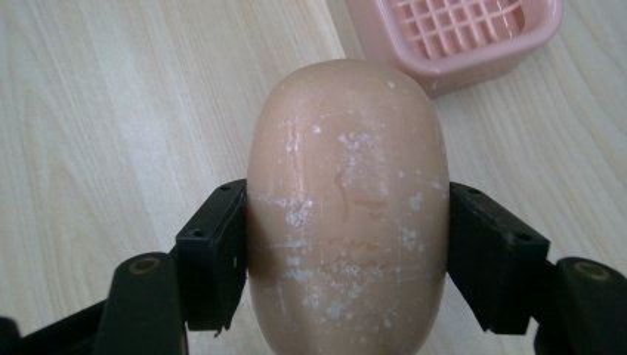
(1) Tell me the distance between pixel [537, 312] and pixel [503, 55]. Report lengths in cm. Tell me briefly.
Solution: Approximately 12.1 cm.
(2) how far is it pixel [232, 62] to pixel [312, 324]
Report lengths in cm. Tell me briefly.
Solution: Just about 14.6 cm.
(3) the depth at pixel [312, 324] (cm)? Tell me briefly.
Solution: Maybe 7.1 cm.
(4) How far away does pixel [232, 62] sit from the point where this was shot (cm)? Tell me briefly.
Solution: I'd estimate 17.4 cm.
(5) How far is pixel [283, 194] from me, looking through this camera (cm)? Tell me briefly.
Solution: The camera is 7.1 cm from pixel [283, 194].
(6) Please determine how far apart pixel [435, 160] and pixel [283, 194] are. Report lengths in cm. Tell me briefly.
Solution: It comes to 3.6 cm.
